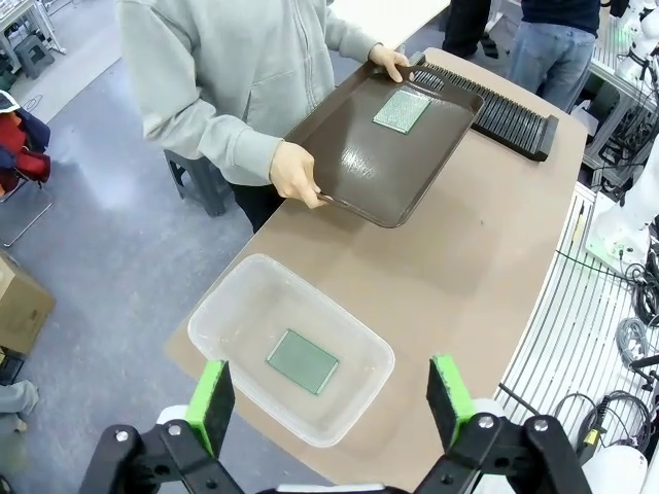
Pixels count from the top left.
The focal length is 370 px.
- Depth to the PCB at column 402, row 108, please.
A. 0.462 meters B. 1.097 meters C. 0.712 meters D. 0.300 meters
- C
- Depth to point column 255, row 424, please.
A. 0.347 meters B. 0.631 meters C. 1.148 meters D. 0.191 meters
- B
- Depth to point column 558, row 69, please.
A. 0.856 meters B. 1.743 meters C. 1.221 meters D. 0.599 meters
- C
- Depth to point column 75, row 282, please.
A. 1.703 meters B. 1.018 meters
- A
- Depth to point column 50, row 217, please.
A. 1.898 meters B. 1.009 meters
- A
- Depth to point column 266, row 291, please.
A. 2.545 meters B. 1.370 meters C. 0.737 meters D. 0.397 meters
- C
